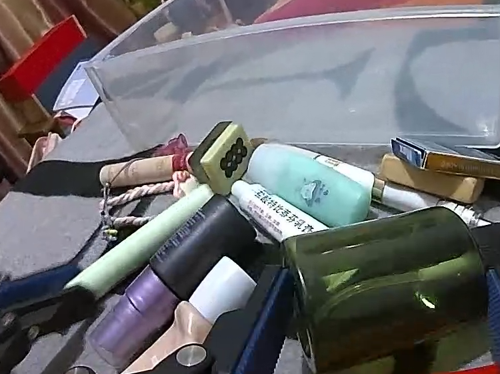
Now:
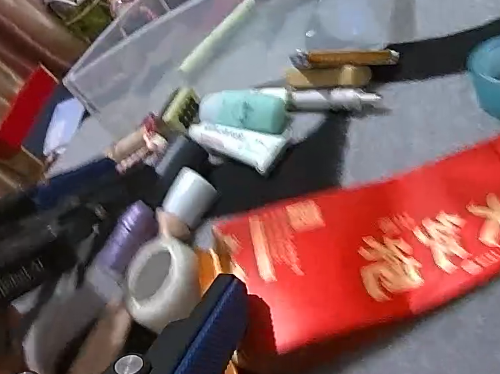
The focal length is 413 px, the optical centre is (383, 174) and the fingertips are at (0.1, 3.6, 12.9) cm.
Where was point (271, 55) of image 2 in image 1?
[348, 108]
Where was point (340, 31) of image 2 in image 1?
[446, 112]
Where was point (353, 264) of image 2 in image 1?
out of view
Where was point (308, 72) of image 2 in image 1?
[417, 172]
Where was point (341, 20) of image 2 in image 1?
[449, 99]
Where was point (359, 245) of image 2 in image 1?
out of view
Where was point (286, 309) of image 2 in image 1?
out of view
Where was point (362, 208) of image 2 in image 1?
out of view
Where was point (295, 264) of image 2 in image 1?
out of view
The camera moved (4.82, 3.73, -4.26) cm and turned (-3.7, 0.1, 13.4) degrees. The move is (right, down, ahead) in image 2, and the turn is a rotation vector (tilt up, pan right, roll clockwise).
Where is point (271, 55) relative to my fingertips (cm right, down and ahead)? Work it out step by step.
Same point in image 1: (348, 108)
Lens distortion: too large to triangulate
Depth by eye ≈ 24.0 cm
Right of the camera ≈ -6.9 cm
Down from the camera ≈ -7.3 cm
Offset = (right, down, depth) - fingertips = (-6.9, -7.3, 24.0) - (0.1, 3.6, 12.9) = (-7.0, -10.9, 11.1) cm
Between the fingers? no
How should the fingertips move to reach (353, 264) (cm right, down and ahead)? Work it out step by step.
Same point in image 1: out of view, so can't triangulate
Depth by eye ≈ 12.9 cm
Right of the camera = (x - centre x) · depth / focal length = (353 - 383) · 12.9 / 413 = -0.9 cm
Down from the camera = (y - centre y) · depth / focal length = (264 - 174) · 12.9 / 413 = 2.8 cm
Offset = (right, down, depth) - fingertips = (-0.9, 2.8, 12.9) - (0.1, 3.6, 12.9) = (-1.0, -0.8, 0.0) cm
Between the fingers? yes
